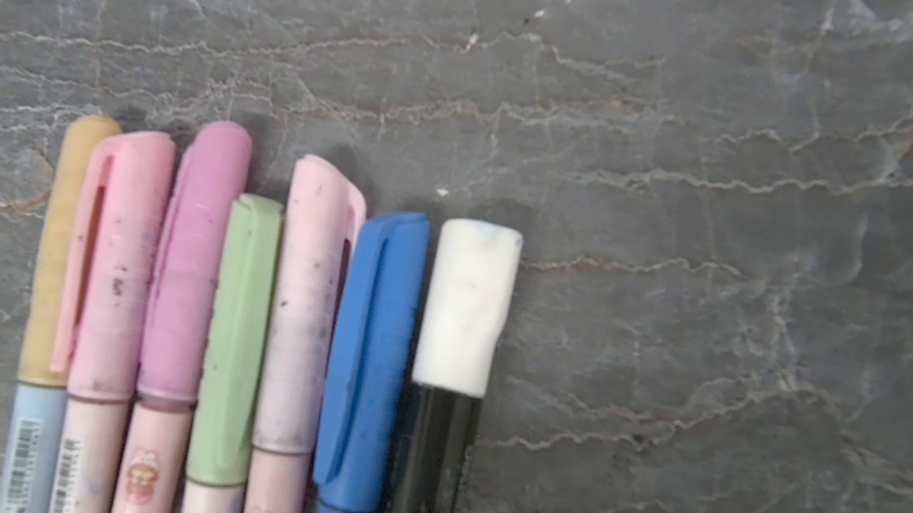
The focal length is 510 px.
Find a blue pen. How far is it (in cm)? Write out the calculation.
Location: (362, 383)
Opposite edges: (317, 443), (388, 456)
Size in the image = sqrt((388 - 317)^2 + (456 - 443)^2) = 72 px
Actual size ≈ 1.4 cm
Distance = focal length * actual size / size in the image = 510 * 1.4 / 72 = 9.9 cm
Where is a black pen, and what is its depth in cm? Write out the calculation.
Location: (478, 254)
Opposite edges: (385, 495), (455, 510)
Size in the image = sqrt((455 - 385)^2 + (510 - 495)^2) = 72 px
Actual size ≈ 1.3 cm
Distance = focal length * actual size / size in the image = 510 * 1.3 / 72 = 9.2 cm
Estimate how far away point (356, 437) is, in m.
0.099
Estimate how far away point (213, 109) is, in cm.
12.8
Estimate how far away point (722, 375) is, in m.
0.104
